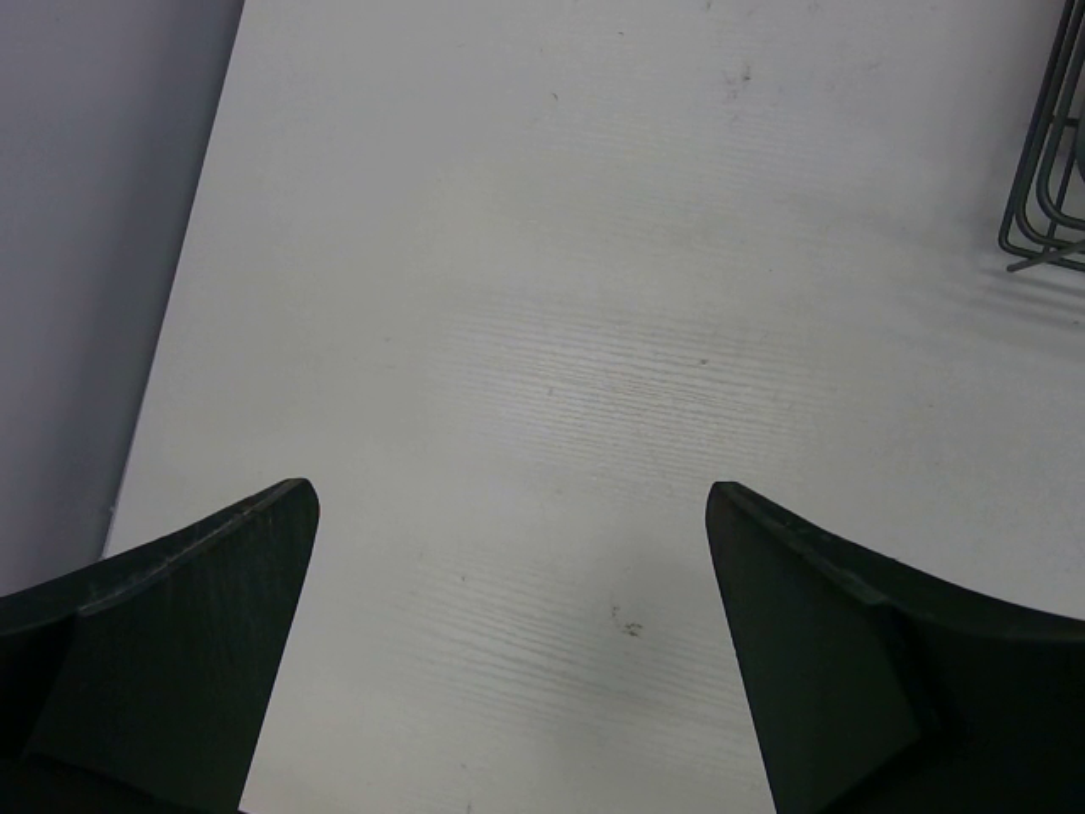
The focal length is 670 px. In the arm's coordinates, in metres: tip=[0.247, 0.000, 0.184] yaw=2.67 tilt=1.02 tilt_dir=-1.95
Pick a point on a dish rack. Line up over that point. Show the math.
Dish rack: pixel (1045, 194)
Where the gripper would land: (575, 501)
Offset right in the image ~ 0.183 m
Offset up in the image ~ 0.116 m
Image right, in the arm's axes = (cos(yaw), sin(yaw)) = (cos(2.67), sin(2.67)) = (-0.891, 0.454)
Image up, in the arm's axes = (-sin(yaw), cos(yaw)) = (-0.454, -0.891)
Move = offset right * image right + offset up * image up = 0.183 * (-0.891, 0.454) + 0.116 * (-0.454, -0.891) = (-0.216, -0.020) m
New position = tip + move = (0.247, 0.000) + (-0.216, -0.020) = (0.031, -0.020) m
Length of the move = sqrt((-0.216)**2 + (-0.020)**2) = 0.217 m
Already lined up (within 0.02 m)? 0.217 >= 0.02, so no
